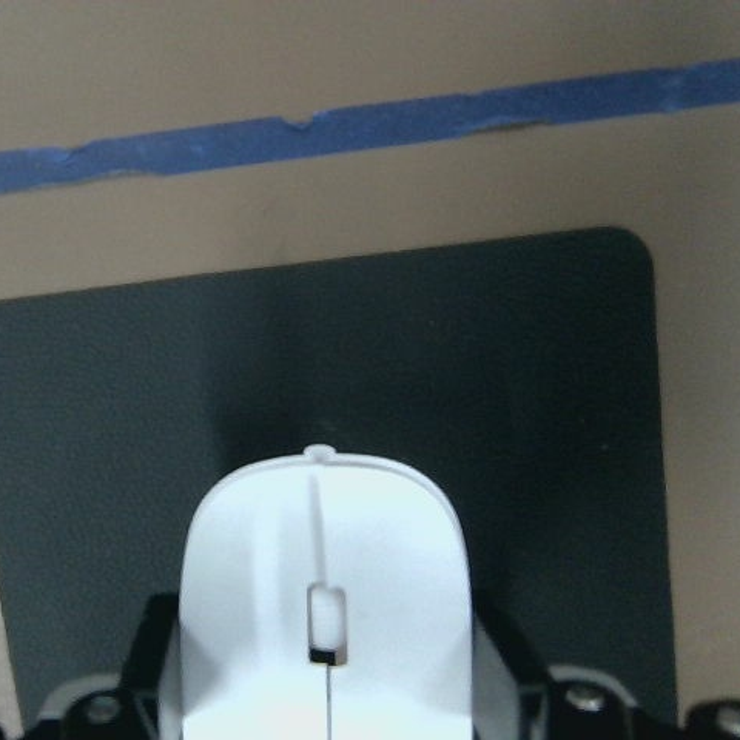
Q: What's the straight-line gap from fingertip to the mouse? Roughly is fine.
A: approximately 1 in
